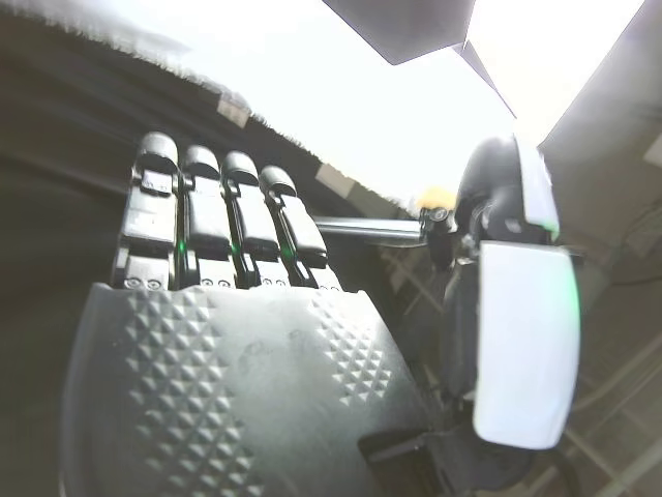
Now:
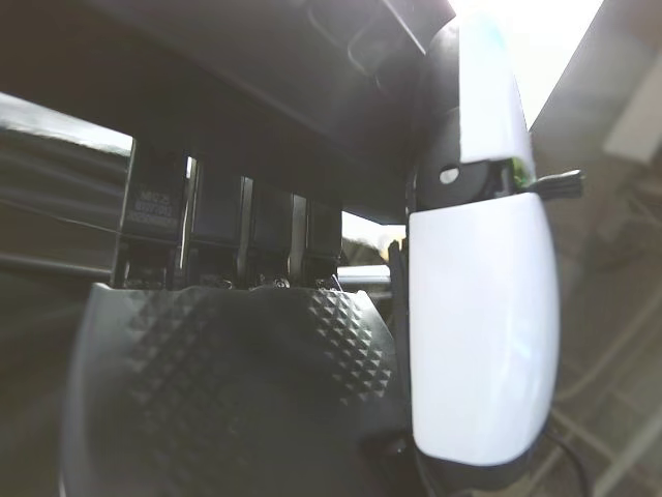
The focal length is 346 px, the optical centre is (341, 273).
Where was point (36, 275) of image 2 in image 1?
[106, 194]
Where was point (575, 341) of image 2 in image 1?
[591, 354]
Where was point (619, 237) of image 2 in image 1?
[650, 255]
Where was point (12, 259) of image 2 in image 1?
[88, 177]
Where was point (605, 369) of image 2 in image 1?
[618, 386]
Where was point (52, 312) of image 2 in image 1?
[116, 228]
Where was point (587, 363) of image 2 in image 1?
[600, 378]
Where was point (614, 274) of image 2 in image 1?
[640, 292]
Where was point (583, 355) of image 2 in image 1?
[598, 370]
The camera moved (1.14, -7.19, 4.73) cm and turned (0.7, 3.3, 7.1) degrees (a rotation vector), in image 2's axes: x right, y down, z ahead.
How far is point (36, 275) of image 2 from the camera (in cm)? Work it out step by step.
Same point in image 1: (106, 194)
Lens distortion: too large to triangulate
Depth by eye ≈ 46.7 cm
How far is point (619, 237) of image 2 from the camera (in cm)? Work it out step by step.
Same point in image 1: (650, 255)
Lens distortion: too large to triangulate
Depth by eye ≈ 174.9 cm
